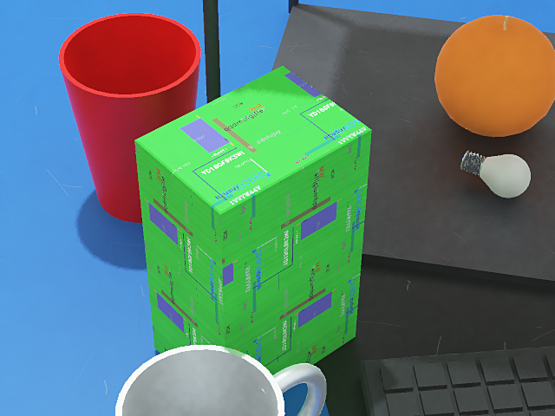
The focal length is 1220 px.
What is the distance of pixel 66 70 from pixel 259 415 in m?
0.24

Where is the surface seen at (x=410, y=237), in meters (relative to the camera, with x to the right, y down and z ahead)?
(0.084, 0.018, 0.772)

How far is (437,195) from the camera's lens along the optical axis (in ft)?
2.63

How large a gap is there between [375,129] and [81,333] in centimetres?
25.8

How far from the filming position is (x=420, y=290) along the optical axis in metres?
0.75

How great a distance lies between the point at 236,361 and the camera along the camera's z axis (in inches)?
23.71

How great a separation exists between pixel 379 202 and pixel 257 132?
0.674 ft

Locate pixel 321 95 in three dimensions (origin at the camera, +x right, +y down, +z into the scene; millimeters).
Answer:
(23, -58, 629)

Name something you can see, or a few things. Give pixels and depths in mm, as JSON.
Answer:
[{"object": "bulb", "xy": [499, 172], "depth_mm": 782}]

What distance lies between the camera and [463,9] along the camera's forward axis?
0.97 m

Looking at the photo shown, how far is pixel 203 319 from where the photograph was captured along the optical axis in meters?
0.64

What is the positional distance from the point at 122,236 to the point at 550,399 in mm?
287

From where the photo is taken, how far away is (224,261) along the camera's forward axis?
58.8 centimetres

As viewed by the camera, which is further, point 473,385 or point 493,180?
point 493,180

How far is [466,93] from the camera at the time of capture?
2.626 ft

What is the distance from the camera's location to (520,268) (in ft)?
2.47

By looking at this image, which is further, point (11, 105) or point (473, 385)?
point (11, 105)

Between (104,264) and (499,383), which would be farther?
(104,264)
